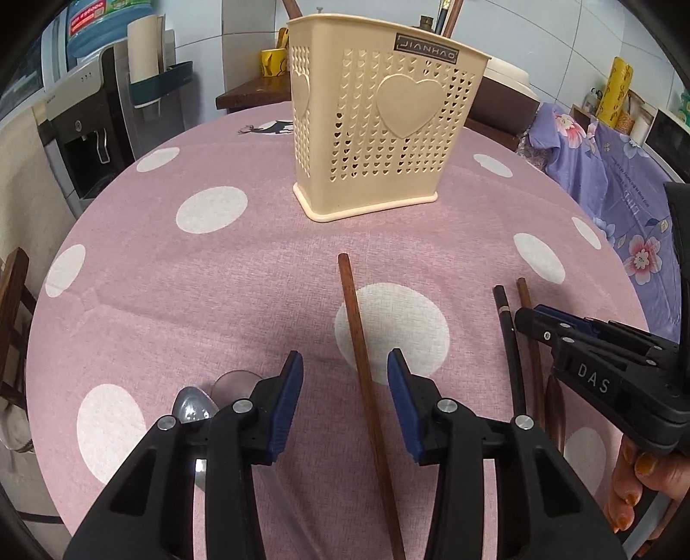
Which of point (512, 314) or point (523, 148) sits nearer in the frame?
point (512, 314)

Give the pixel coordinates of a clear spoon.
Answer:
[235,381]

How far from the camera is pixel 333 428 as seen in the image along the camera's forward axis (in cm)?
11.8

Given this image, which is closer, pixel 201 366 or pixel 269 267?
pixel 201 366

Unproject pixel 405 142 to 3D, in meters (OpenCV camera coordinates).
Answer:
(0.044, -0.107, 0.170)

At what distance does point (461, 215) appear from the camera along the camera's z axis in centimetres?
22.9

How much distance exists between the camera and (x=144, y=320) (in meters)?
0.139

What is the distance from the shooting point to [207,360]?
131mm

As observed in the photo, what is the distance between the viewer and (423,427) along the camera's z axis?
6.6 centimetres

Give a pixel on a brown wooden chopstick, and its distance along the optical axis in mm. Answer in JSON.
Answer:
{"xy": [365, 370], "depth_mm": 137}

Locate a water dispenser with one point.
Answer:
[82, 129]

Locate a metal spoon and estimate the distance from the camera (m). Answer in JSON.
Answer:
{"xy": [192, 407], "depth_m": 0.097}

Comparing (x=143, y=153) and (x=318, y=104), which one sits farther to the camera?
(x=143, y=153)

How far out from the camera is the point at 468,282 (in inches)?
7.13

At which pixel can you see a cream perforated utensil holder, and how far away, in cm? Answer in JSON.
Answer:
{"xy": [380, 125], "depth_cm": 15.0}

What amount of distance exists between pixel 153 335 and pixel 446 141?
0.262m

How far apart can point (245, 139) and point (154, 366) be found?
30.1 centimetres

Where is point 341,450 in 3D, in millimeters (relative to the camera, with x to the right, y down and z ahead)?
(-2, 79, 112)

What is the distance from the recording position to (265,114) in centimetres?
36.1

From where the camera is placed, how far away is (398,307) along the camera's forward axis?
0.163 metres

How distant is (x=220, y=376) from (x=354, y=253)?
0.119 meters

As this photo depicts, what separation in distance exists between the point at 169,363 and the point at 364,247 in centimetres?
15.3
